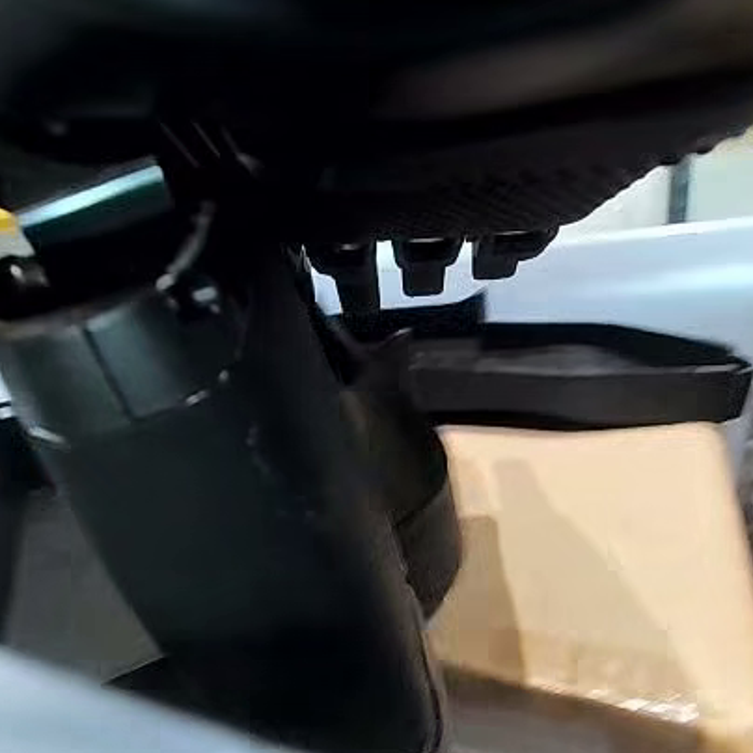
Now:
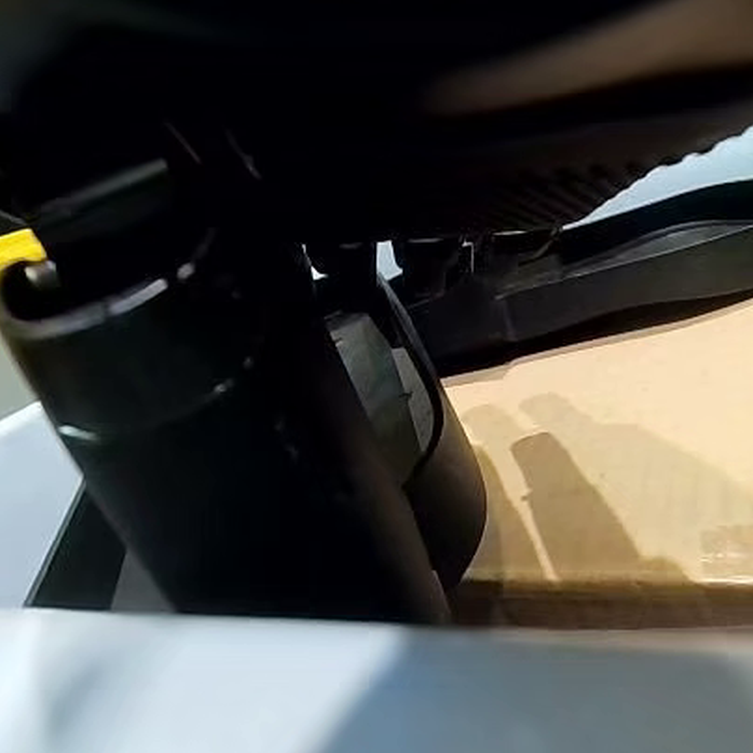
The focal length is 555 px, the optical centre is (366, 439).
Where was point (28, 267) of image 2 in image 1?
on the gripper
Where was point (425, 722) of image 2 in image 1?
out of view
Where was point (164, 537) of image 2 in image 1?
on the gripper
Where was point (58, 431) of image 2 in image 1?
on the gripper
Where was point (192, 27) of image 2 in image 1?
on the gripper
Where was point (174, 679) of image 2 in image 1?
out of view
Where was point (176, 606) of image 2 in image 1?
on the gripper
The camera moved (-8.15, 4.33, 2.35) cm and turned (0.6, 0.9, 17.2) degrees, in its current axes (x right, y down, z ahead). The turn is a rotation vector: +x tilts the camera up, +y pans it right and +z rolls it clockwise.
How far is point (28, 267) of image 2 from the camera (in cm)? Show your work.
Same point in image 1: it moves with the camera, so can't triangulate
Depth ≈ 5.9 cm
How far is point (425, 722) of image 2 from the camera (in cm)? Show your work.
Same point in image 1: out of view, so can't triangulate
Depth ≈ 5.3 cm
